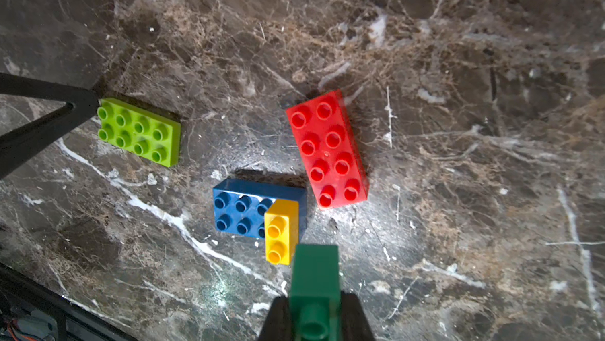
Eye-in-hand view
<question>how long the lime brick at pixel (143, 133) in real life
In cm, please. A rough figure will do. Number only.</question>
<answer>6</answer>
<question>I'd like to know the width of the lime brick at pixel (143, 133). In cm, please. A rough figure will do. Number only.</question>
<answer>3</answer>
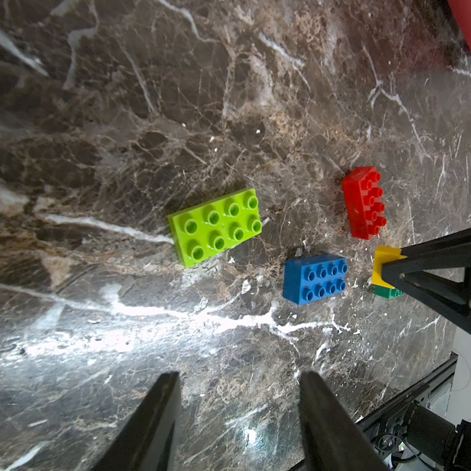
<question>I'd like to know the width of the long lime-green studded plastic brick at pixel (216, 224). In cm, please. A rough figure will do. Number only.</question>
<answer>3</answer>
